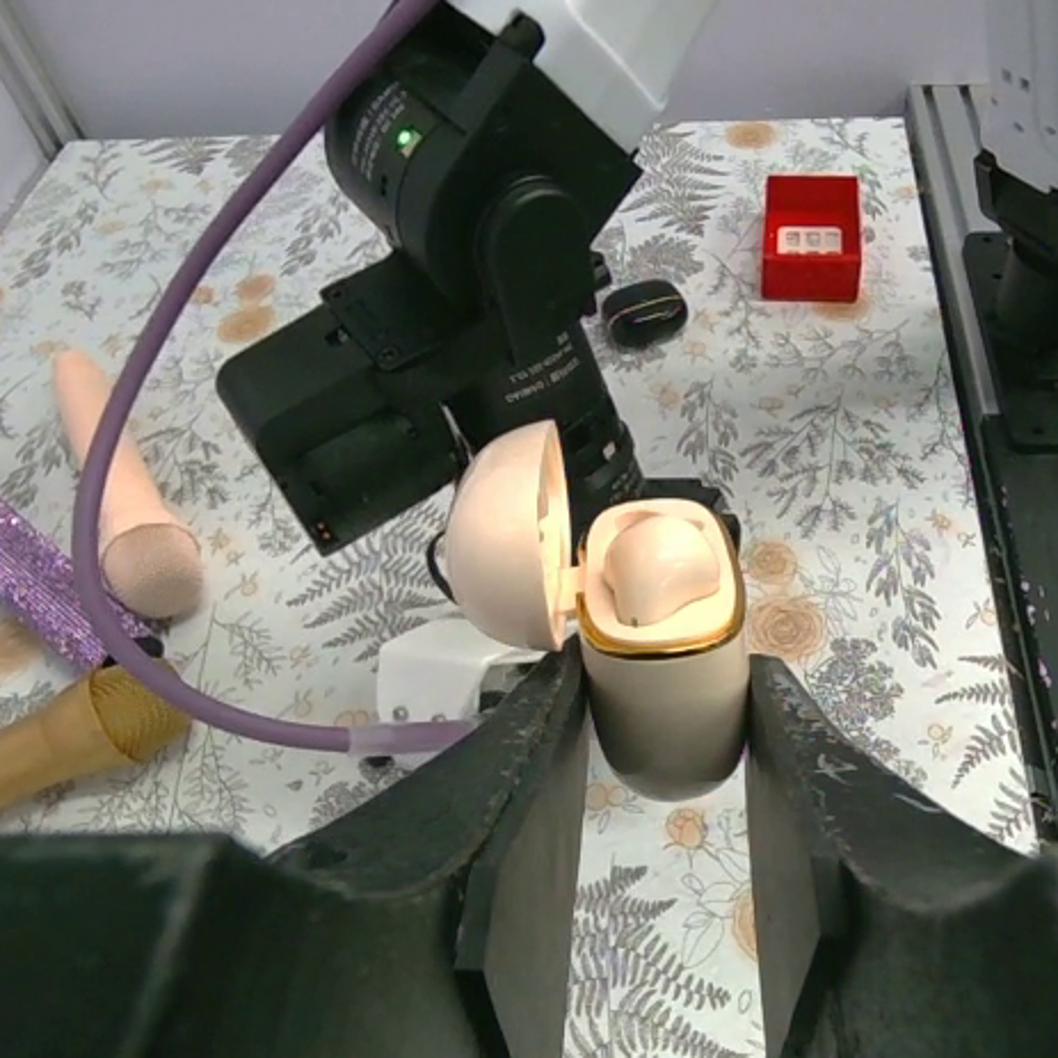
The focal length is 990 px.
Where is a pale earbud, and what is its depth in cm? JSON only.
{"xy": [663, 567], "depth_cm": 12.5}
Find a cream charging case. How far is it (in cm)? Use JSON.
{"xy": [663, 668], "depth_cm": 12.1}
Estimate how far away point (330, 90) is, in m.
0.289
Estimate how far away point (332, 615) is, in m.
0.520
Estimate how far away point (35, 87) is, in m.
0.806
